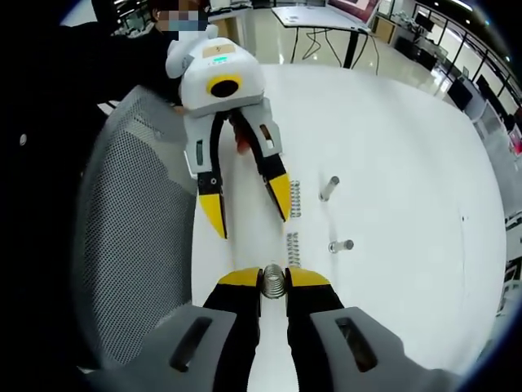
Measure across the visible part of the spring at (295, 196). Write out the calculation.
Actual span ≈ 5.7 cm
Opposite edges: (295, 180), (295, 217)
Span in pixels = 217 − 180 = 37 px
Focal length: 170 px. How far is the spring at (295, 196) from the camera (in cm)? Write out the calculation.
Depth = focal length × actual span ÷ span in pixels = 170 × 5.7 ÷ 37 = 26.2 cm
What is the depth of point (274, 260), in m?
0.23
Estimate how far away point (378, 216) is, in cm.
23.5
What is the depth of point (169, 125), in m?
0.24
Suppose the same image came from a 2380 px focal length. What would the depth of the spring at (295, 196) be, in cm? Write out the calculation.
Depth = focal length × actual span ÷ span in pixels = 2380 × 5.7 ÷ 37 = 366.6 cm
